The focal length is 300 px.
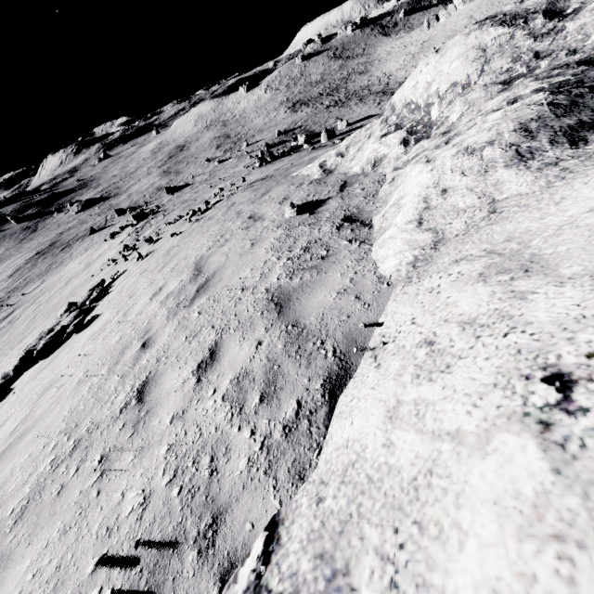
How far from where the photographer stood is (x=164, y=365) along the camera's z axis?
165 inches

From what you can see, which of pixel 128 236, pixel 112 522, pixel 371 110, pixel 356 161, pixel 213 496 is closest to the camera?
pixel 213 496

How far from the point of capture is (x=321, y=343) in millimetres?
2957

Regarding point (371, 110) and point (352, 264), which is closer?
point (352, 264)

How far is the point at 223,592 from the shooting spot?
5.70 ft

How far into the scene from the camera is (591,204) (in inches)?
88.9

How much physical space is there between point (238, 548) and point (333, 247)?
12.0 feet

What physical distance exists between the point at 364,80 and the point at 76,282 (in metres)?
69.6

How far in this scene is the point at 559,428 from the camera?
3.97 ft

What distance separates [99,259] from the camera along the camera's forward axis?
1117 inches

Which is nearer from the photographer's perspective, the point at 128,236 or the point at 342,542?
the point at 342,542

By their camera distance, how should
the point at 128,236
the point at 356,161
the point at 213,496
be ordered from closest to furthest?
the point at 213,496, the point at 356,161, the point at 128,236

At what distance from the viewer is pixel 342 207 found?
5812 millimetres

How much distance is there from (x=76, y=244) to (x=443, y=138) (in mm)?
55637

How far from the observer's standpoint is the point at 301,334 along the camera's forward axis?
10.5ft

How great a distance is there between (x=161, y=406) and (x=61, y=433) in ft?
6.35

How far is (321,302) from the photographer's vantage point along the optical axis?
3.49 m

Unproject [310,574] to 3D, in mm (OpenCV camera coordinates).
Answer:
(67, 1372, 1471)

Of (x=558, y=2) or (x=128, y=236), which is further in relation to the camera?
(x=128, y=236)

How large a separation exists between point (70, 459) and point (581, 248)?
537 centimetres

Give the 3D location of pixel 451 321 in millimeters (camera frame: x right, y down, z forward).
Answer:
(1129, 180, 2170)

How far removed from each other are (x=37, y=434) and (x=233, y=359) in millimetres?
3608

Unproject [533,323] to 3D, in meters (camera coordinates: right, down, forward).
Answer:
(1.35, 0.15, 1.70)
